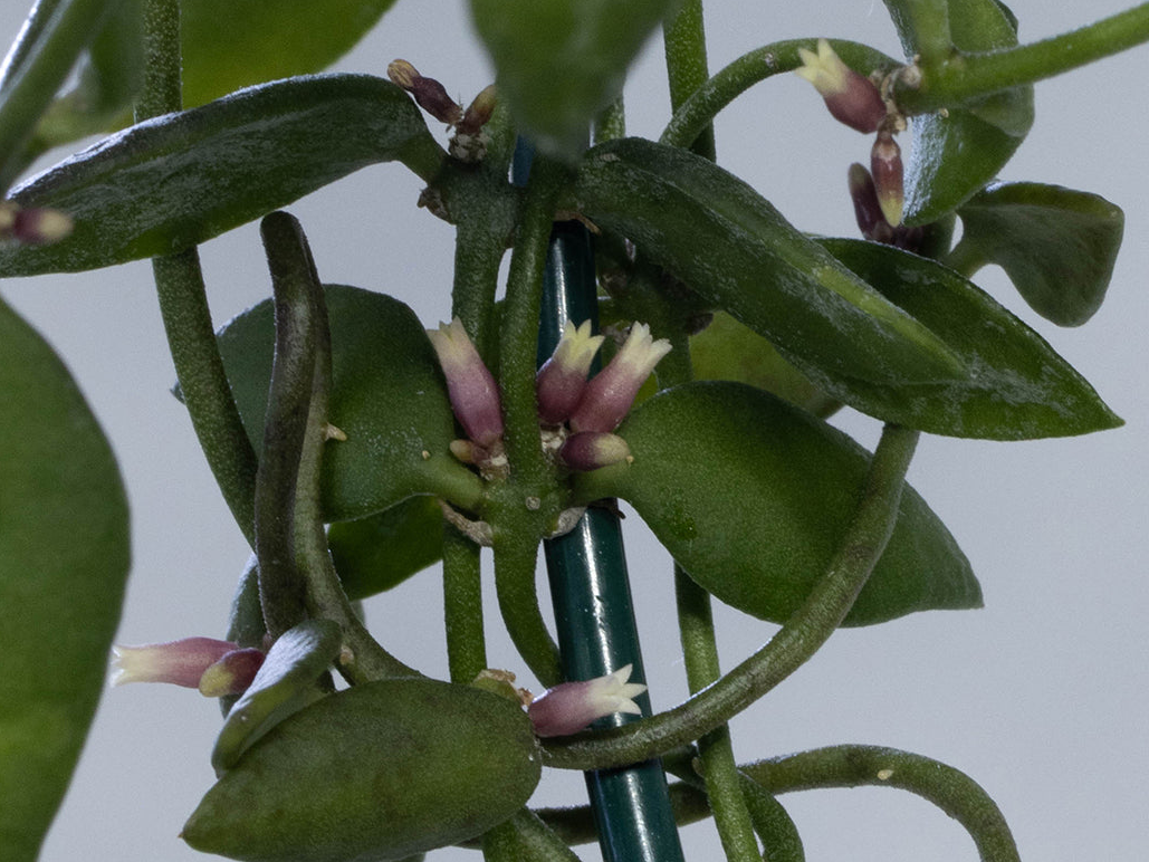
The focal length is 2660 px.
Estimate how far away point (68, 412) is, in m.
0.178
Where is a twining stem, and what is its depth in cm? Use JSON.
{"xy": [184, 266], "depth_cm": 23.2}
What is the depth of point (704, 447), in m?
0.242
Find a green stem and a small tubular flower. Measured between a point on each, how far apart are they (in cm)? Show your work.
Green stem: at (781, 644), depth ≈ 23.7 cm
Small tubular flower: at (176, 662), depth ≈ 24.3 cm
Offset across the image ≈ 5.5 cm
Depth offset = 24.3 - 23.7 = 0.6 cm
Straight-line distance = sqrt(offset across the image^2 + depth offset^2) = sqrt(5.5^2 + 0.6^2) = 5.5 cm
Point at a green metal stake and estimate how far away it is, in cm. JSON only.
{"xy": [639, 794], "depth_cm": 23.9}
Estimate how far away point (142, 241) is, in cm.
22.6
